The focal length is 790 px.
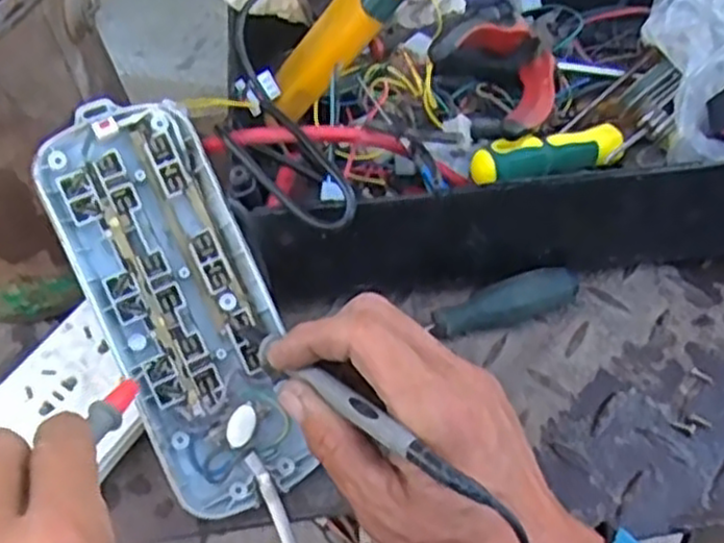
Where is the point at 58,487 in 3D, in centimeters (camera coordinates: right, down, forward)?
(-9.2, 6.5, 24.0)

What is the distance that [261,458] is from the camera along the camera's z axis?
1.242 feet

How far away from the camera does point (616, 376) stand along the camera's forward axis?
0.40 m

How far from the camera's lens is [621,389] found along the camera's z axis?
0.40 metres

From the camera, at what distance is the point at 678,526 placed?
14.08 inches

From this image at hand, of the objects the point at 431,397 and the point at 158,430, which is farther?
the point at 158,430

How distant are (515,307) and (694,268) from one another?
4.17 inches

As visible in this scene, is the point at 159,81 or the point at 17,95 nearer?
the point at 17,95

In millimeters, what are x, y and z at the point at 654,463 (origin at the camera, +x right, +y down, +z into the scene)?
(139, 91, 374)

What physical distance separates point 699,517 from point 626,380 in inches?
2.87

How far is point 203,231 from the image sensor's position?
381 millimetres

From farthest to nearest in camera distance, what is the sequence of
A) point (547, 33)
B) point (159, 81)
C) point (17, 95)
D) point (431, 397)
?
1. point (159, 81)
2. point (547, 33)
3. point (17, 95)
4. point (431, 397)

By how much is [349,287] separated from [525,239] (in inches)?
3.79

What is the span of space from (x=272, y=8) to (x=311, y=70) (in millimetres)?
79

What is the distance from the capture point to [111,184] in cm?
36.5

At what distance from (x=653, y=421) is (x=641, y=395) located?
0.047ft

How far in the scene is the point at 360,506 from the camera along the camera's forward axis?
1.018ft

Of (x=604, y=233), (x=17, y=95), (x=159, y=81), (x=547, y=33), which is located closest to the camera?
(x=17, y=95)

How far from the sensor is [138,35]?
1.12m

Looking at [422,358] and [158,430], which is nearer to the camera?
[422,358]

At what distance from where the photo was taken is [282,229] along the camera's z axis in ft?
1.23

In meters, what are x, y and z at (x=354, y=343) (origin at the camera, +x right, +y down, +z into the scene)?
(-0.003, 0.028, 0.307)

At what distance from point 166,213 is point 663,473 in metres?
0.27
